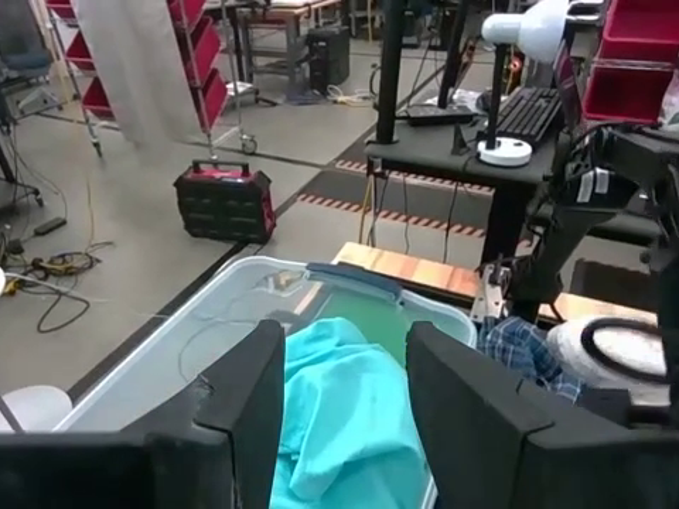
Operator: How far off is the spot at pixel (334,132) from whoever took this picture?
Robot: The depth is 162.0 inches.
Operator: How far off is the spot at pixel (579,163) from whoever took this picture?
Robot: The depth is 21.0 inches.
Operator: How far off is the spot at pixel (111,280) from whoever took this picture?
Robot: The depth is 95.2 inches.
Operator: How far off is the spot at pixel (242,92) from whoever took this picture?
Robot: The depth is 189.0 inches.
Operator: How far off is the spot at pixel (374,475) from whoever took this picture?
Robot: The depth is 17.8 inches.
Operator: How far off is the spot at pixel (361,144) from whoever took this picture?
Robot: The depth is 152.3 inches.
